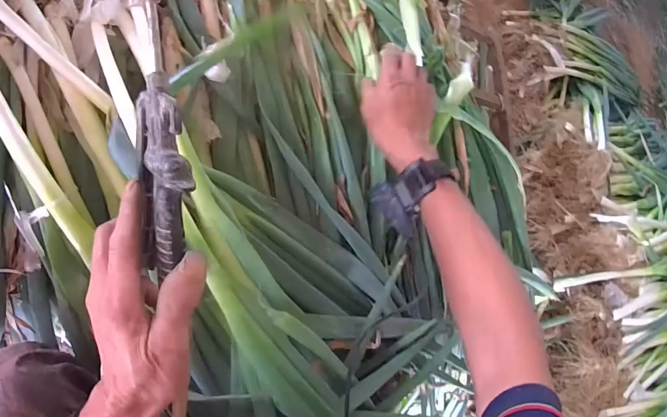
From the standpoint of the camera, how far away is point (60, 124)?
40.6 centimetres

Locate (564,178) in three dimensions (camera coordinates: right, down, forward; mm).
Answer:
(760, -85, 1148)

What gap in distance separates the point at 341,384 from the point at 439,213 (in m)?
0.207

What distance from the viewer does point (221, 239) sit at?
0.407 metres

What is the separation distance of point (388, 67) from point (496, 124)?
510mm

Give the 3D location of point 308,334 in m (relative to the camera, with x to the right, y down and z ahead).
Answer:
(-0.023, 0.132, 0.408)

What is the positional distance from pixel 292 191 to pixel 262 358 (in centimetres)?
22.9

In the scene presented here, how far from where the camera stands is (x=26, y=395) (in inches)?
9.53

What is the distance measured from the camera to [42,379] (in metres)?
0.264

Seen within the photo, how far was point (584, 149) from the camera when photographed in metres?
1.100

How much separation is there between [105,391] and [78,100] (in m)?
0.337

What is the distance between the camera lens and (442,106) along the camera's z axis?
1.895ft

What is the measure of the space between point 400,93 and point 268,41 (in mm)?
225

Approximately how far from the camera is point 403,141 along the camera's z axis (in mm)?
428

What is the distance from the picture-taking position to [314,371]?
394 mm

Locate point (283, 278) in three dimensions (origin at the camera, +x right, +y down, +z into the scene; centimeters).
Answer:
(-5.8, 8.3, 47.4)

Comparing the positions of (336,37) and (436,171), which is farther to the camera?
(336,37)

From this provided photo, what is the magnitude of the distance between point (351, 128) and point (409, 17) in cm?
20.6

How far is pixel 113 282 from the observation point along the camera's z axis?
218 mm
